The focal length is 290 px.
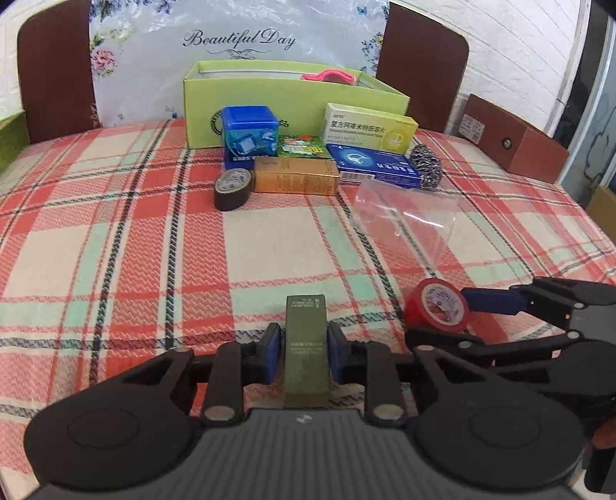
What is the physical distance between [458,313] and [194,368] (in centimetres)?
17.7

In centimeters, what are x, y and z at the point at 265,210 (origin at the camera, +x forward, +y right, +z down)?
(25.2, -3.4, -4.4)

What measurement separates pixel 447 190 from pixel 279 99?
251mm

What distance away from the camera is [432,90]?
471 millimetres

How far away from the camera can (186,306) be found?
6.87 inches

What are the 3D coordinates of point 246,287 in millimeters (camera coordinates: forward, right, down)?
(193, -39, 18)

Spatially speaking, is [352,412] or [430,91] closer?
[352,412]

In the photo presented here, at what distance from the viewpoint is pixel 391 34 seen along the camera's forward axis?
374 millimetres

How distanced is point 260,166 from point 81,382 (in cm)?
23.2

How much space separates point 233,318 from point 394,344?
0.105 meters

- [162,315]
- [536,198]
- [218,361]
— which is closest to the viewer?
[218,361]

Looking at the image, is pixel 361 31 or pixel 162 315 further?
pixel 361 31

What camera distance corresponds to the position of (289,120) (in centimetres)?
31.5

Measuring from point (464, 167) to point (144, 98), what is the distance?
55.2 cm

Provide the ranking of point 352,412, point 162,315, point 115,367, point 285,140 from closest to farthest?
point 352,412, point 115,367, point 162,315, point 285,140

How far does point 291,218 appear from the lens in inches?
9.82

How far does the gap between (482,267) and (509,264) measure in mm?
53

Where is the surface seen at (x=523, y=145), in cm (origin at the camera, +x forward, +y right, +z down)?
(41.2, 44.0, -23.0)

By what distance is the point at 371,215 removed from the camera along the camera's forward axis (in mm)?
239

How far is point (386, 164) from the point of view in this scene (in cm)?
32.0

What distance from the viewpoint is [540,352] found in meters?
0.095

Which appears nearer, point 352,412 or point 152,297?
point 352,412

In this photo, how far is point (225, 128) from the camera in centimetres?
25.1
